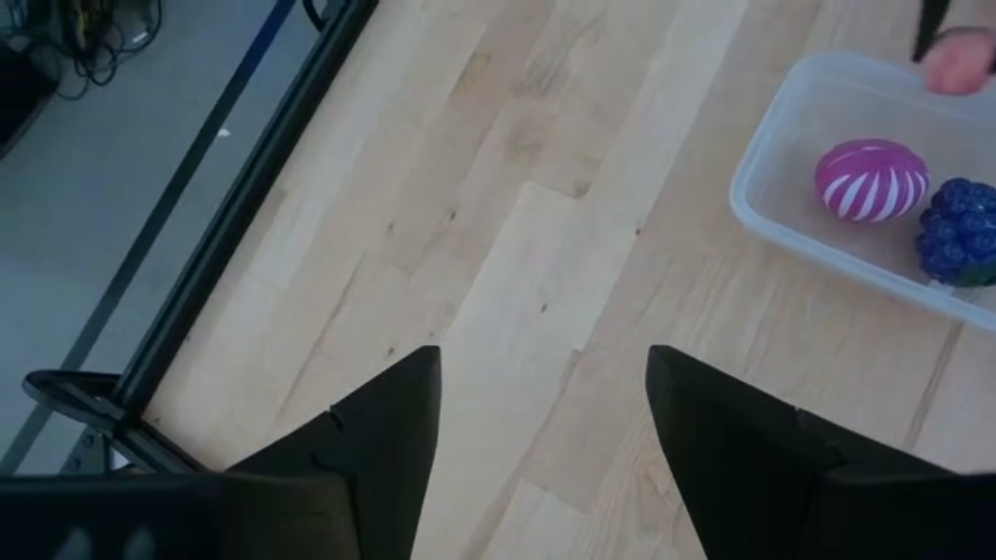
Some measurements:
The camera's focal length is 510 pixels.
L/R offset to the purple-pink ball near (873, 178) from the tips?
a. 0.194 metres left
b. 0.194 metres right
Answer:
b
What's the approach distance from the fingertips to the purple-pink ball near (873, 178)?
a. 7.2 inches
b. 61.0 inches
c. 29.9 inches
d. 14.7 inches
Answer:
a
